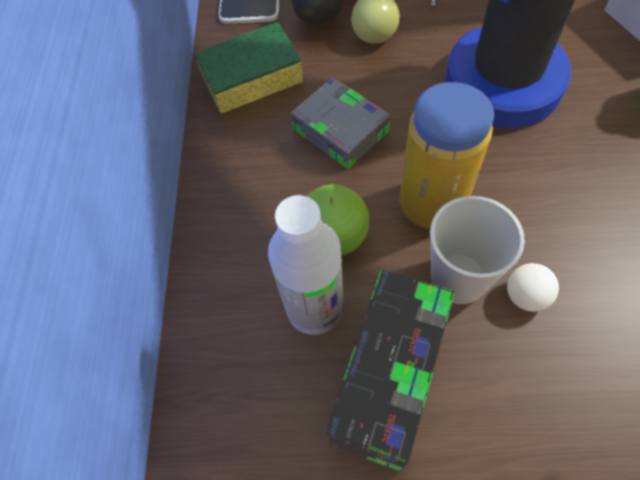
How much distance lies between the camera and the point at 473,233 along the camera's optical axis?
50.0 centimetres

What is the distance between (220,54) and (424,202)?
0.302m

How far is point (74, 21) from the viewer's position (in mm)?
373

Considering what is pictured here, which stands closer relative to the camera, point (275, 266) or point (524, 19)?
point (275, 266)

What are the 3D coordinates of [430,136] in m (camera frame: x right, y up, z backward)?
(0.087, 0.081, -0.431)

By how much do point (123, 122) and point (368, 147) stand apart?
0.259 metres

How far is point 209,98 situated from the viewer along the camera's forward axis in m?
0.649

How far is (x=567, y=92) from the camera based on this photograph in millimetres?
622

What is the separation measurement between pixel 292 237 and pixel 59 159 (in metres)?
0.155

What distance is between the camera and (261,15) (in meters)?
0.697

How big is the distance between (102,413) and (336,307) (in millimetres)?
200

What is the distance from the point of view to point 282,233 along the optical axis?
1.204 feet

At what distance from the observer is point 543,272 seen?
478 millimetres

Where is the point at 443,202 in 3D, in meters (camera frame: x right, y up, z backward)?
(0.112, 0.034, -0.498)

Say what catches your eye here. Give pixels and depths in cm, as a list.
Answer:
- sponge (249, 67): 61.6 cm

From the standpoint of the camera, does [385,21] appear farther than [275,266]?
Yes

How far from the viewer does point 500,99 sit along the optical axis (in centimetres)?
57.8

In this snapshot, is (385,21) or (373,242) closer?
(373,242)
